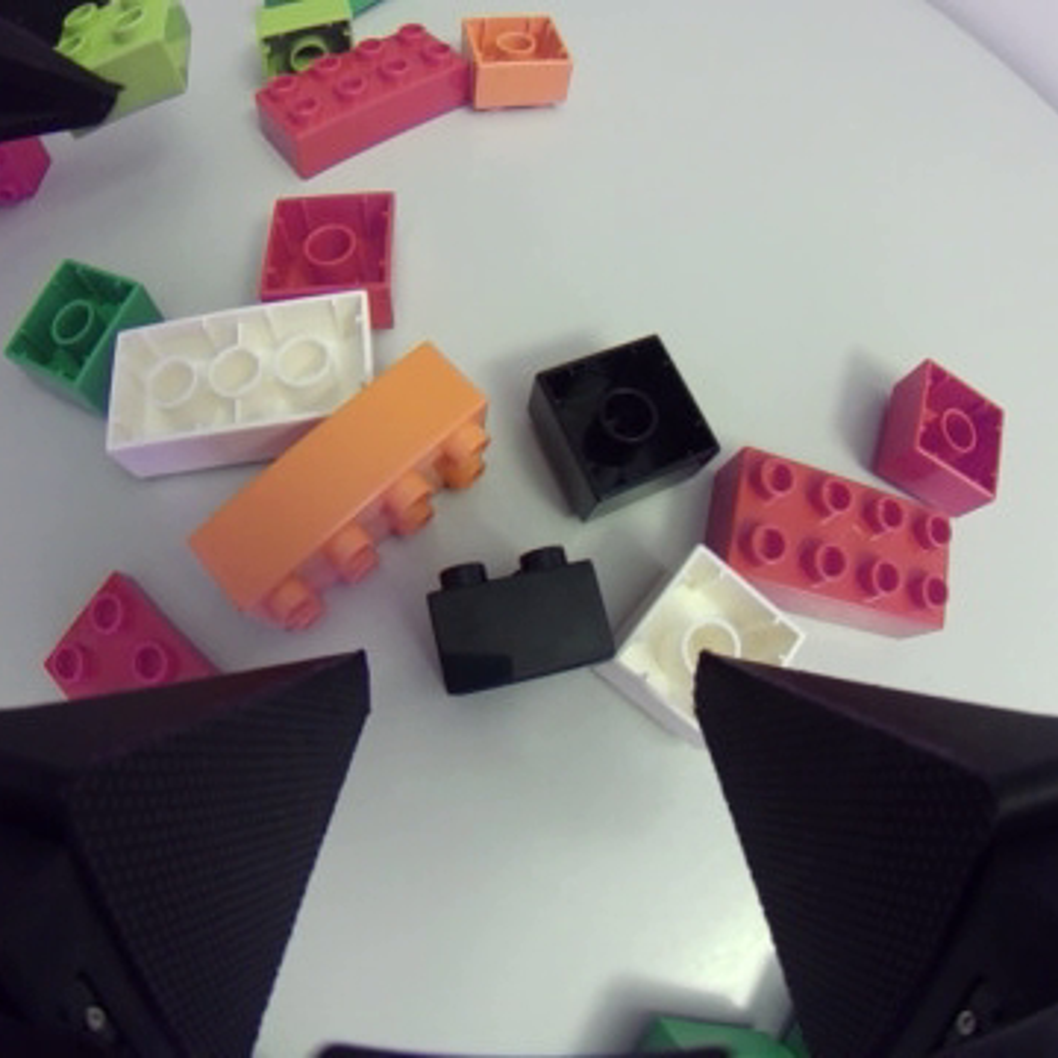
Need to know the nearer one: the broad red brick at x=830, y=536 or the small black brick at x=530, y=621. The small black brick sits closer.
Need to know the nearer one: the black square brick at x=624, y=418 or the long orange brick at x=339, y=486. The long orange brick sits closer.
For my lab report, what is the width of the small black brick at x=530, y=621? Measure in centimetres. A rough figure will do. 2cm, roughly.
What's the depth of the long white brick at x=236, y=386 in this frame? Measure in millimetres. The camera is 137mm from the long white brick at x=236, y=386.
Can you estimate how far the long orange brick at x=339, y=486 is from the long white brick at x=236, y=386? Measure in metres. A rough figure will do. About 0.04m apart.
